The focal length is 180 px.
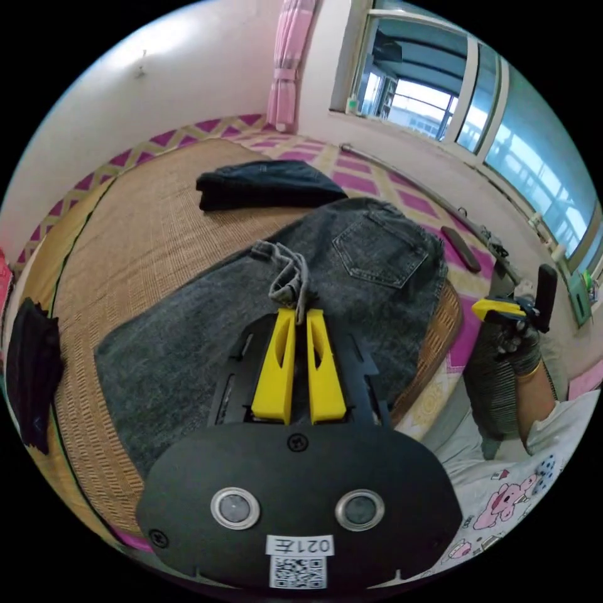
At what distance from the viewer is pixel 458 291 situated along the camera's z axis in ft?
0.960

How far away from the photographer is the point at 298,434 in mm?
48

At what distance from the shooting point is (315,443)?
0.149 feet

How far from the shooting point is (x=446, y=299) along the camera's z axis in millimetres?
263

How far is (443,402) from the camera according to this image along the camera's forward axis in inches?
6.87

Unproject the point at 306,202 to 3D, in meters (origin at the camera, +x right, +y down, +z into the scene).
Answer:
(0.000, -0.224, 0.346)

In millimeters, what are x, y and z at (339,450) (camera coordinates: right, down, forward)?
(10, 45, 43)

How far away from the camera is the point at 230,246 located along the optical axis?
25.2cm

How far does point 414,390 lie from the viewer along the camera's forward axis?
7.06 inches

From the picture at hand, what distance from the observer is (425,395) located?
0.178 metres

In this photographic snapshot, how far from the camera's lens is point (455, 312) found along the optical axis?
0.254 meters

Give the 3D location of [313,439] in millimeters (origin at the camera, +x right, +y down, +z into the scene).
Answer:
(2, 42, 46)
